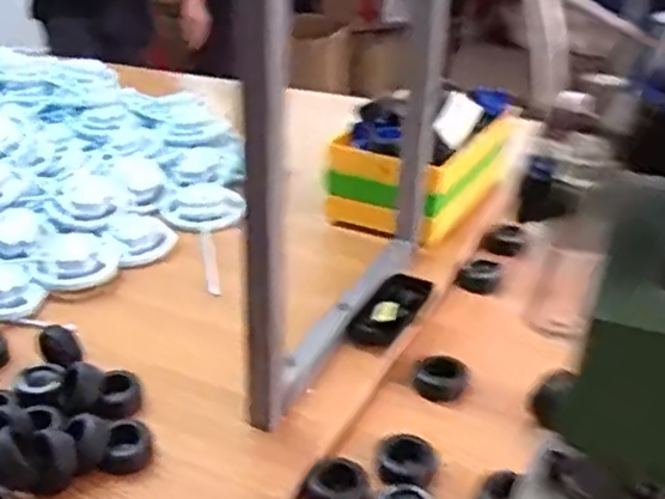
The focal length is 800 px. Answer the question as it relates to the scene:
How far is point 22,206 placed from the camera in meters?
0.950

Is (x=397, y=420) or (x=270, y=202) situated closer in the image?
(x=270, y=202)

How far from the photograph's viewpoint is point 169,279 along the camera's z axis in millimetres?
906

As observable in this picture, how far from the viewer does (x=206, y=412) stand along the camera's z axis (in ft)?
2.188

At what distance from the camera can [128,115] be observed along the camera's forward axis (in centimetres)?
124.1

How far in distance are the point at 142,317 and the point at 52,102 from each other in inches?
20.92

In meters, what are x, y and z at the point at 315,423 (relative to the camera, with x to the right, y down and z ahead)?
(-0.016, 0.152, 0.694)

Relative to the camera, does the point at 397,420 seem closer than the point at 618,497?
No

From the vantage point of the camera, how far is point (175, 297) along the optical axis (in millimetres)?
904

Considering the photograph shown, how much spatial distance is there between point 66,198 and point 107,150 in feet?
0.518

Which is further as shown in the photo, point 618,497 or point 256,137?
point 256,137

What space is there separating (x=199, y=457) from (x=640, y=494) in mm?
407

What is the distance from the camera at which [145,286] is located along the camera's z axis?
892mm

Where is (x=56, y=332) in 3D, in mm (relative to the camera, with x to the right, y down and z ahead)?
(-260, 78, 719)

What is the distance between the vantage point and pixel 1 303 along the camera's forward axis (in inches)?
31.90

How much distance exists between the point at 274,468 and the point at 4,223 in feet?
1.638

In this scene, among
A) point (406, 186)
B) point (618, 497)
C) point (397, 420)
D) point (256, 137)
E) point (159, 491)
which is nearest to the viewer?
point (618, 497)

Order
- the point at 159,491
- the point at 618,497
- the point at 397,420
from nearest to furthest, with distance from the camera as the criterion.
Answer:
the point at 618,497
the point at 159,491
the point at 397,420

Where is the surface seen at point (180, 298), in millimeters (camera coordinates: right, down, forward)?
(-177, 57, 905)

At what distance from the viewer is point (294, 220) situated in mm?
1124

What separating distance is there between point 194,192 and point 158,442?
1.757 ft

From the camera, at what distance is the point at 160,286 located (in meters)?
0.900

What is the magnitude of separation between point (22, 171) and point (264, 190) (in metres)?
0.607
